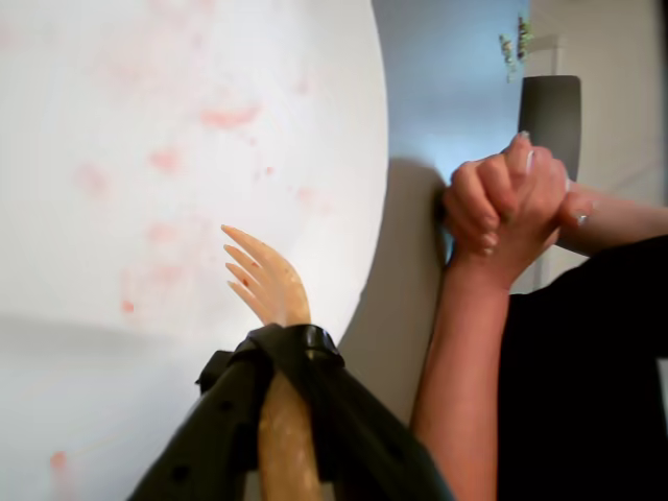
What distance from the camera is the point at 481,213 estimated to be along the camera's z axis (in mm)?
354

